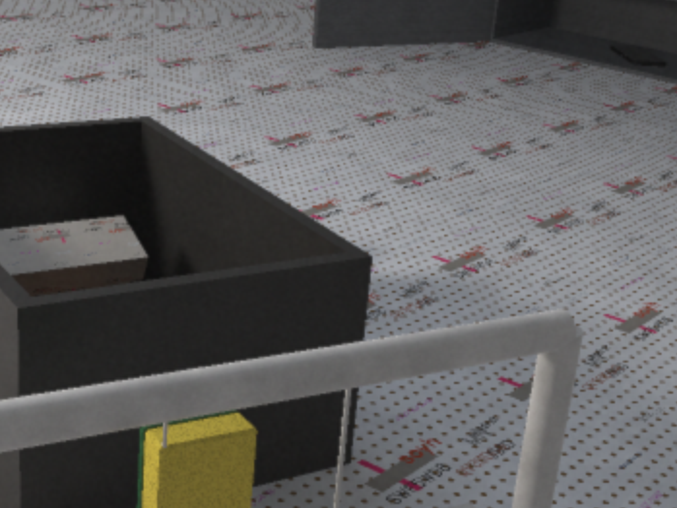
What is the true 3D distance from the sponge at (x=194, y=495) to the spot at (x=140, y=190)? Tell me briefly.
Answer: About 22.5 inches, straight-line.
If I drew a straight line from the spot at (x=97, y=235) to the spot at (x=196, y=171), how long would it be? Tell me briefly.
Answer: Somewhere around 4.0 inches.
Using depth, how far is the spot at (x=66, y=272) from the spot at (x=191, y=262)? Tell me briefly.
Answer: Somewhere around 4.8 inches.
